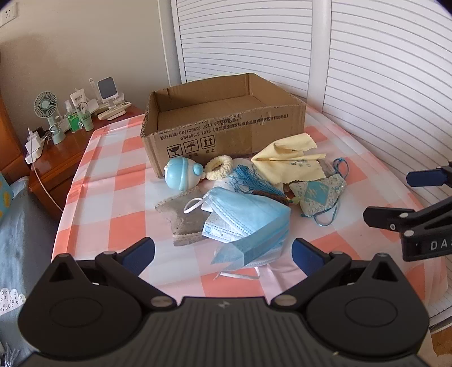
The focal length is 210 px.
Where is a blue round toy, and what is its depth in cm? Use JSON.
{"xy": [182, 172], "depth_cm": 25.9}
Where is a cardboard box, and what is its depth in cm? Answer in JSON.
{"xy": [234, 115], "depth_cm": 27.1}
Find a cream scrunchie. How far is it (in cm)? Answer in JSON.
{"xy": [223, 162], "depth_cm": 30.0}
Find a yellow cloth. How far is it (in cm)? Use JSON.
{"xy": [283, 162], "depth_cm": 29.1}
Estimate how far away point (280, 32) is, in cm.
45.8
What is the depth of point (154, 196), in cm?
28.5
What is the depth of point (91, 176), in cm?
32.6
